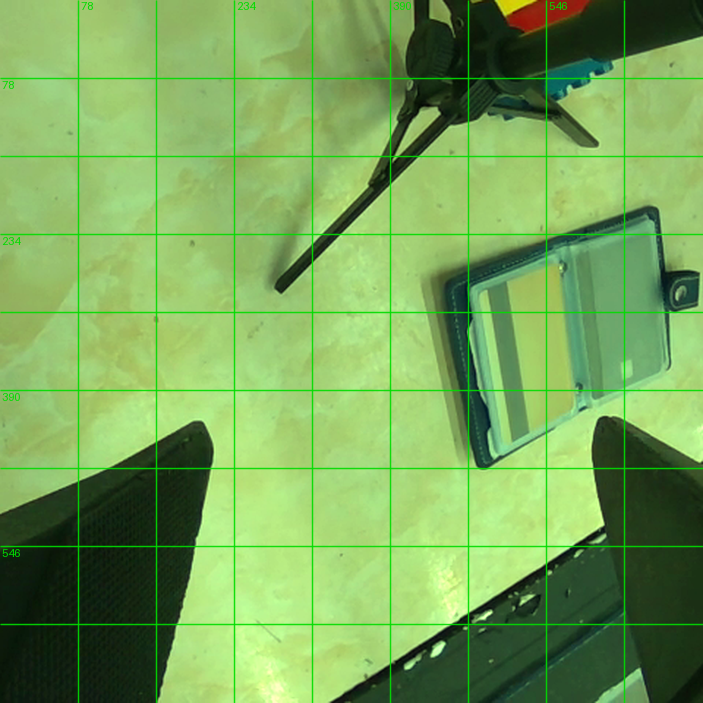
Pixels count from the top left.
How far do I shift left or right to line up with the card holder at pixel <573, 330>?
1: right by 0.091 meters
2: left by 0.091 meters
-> 1
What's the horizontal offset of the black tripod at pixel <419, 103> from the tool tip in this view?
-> Right by 0.005 meters.
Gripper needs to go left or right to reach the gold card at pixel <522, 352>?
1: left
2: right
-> 2
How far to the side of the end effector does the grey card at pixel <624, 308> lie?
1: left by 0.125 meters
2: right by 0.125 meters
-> 2
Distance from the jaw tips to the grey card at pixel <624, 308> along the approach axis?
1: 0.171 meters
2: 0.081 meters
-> 1
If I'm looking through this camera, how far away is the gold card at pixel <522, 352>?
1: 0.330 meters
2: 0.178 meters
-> 1
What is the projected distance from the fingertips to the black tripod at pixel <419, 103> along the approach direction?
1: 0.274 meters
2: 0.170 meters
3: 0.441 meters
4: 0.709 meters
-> 2
